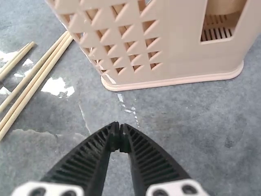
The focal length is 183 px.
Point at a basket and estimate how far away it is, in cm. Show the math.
Location: (163, 45)
Opposite edges: (79, 45), (251, 45)
Size in the image = 251 − 79 = 172 px
Physical size ≈ 13.0 cm
Depth = focal length × physical size ÷ size in the image = 183 × 13.0 ÷ 172 = 13.8 cm
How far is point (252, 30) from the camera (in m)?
0.126
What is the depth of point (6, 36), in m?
0.276
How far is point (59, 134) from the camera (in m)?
0.191
